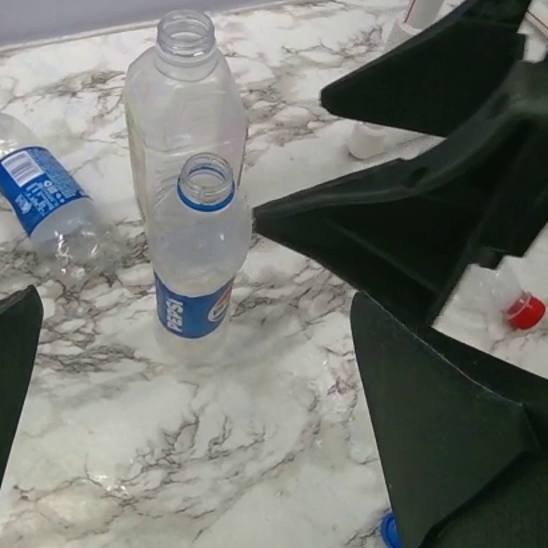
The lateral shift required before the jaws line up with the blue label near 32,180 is 16.2 centimetres left.
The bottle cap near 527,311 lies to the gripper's right.
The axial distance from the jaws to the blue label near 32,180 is 26.1 centimetres.
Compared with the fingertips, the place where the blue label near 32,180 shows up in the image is higher.
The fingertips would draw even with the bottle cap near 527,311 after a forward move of 17.1 centimetres.
